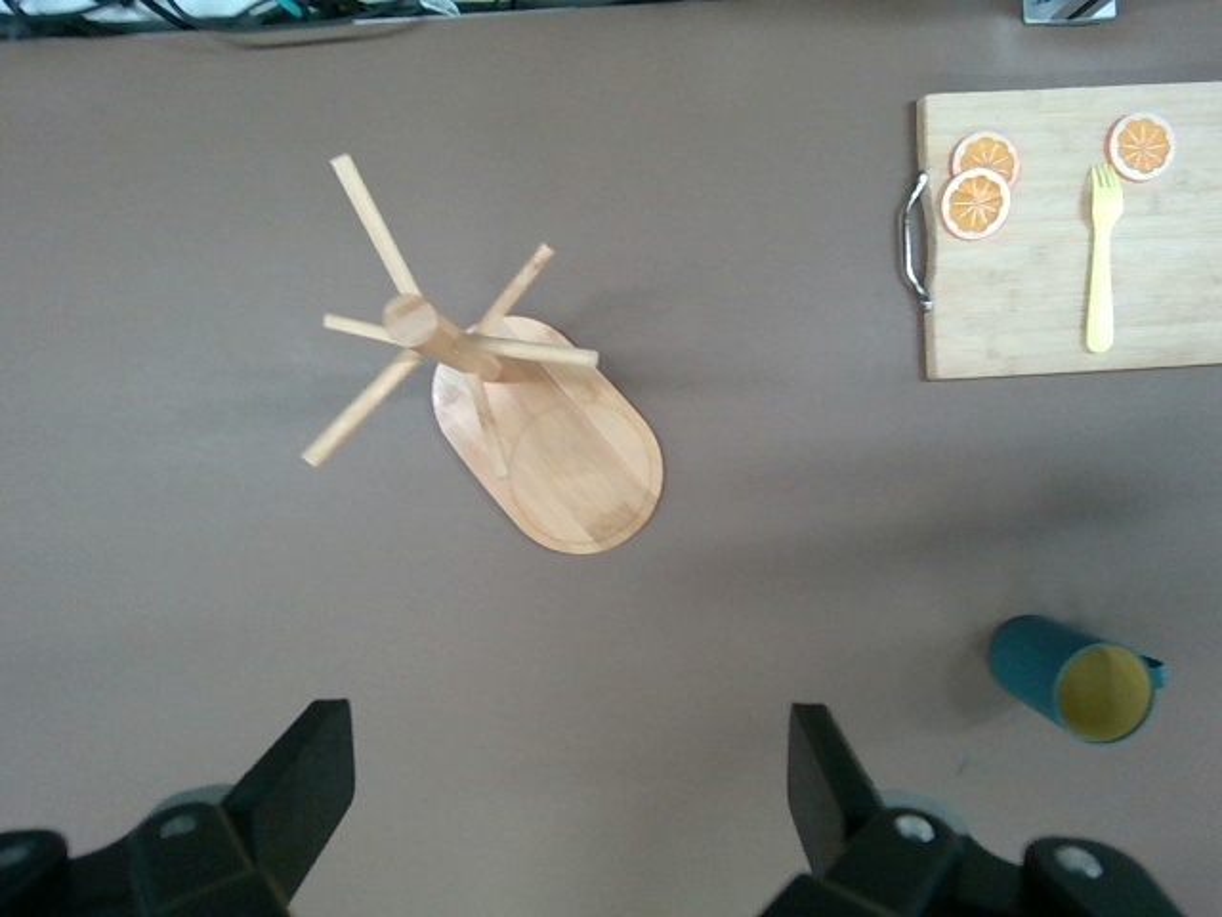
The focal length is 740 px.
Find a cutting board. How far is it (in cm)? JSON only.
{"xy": [1165, 304], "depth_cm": 63.7}
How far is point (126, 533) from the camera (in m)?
0.61
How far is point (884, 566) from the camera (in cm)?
65.2
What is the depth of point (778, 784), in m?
0.66
